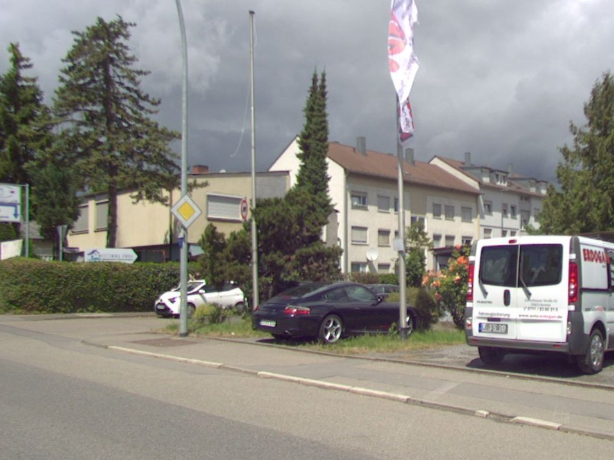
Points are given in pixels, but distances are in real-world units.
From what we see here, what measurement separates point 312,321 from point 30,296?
589 inches

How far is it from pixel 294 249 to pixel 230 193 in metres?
19.5

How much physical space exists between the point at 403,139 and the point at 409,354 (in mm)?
4369

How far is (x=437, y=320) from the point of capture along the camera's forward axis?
642 inches

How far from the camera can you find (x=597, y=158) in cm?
2772

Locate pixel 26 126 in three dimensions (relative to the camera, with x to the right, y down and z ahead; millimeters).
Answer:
(-13593, -4904, 33661)

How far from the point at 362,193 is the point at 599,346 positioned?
134ft

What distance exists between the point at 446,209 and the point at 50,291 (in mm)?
38770

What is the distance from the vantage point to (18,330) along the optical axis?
19.1 m

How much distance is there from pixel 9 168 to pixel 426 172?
3692 centimetres

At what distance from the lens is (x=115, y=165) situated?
27.5m

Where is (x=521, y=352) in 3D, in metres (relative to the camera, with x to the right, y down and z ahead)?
(3.34, 1.86, 9.60)

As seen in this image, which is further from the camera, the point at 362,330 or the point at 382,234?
the point at 382,234

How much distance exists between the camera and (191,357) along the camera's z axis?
38.6ft

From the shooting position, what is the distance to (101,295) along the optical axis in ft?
83.7

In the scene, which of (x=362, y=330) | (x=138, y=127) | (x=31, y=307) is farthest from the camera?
(x=138, y=127)

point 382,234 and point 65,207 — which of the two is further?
point 382,234

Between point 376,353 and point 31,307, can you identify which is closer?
point 376,353

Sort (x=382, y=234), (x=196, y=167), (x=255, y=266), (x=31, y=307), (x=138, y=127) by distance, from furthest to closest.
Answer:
(x=382, y=234)
(x=196, y=167)
(x=138, y=127)
(x=31, y=307)
(x=255, y=266)

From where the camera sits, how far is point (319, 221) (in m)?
17.8

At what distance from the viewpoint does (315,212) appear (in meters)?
17.7

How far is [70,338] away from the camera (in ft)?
55.0

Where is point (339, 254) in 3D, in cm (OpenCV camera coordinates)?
(96, 66, 1804)
